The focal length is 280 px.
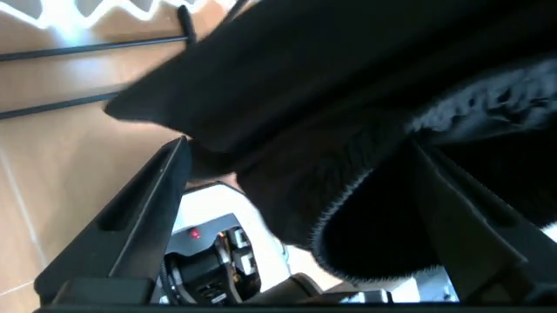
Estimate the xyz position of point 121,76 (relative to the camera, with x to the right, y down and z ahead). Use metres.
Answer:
(-0.539, -0.279, 0.987)

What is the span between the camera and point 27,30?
86.5 centimetres

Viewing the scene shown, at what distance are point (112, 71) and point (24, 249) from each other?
61.2 cm

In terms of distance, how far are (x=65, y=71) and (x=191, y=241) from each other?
67.9 cm

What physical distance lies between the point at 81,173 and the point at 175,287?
18.92 inches

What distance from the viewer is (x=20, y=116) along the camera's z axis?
85.0 cm

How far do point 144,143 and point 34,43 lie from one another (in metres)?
0.434

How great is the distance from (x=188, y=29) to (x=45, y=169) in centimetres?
67.8

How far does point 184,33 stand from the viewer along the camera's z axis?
42.79 inches

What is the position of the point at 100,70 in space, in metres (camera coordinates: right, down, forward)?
(-0.593, -0.292, 0.957)

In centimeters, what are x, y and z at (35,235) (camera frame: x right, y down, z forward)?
(-72.8, 23.7, 85.4)

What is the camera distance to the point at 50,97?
34.94 inches

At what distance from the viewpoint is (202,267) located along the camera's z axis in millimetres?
904

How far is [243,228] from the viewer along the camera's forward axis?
96.7 centimetres

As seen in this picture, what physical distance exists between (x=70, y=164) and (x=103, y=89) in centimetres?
26.9

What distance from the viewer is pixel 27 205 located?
851 millimetres

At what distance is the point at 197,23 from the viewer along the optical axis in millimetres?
1125

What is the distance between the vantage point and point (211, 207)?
90.6cm
